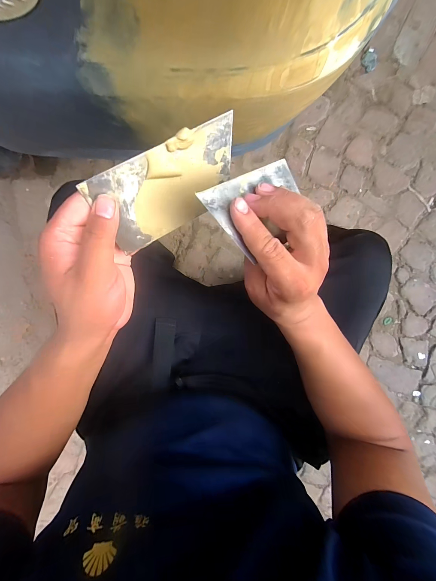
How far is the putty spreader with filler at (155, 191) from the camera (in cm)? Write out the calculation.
Endpoints: (79, 192), (233, 112)
Physical size ~ 16.3 cm
Apparent size = sqrt((233 - 79)**2 + (192 - 112)**2) = 174 px
Focal length ~ 250 px
Distance = focal length * physical size / apparent size = 250 * 16.3 / 174 = 23.4 cm
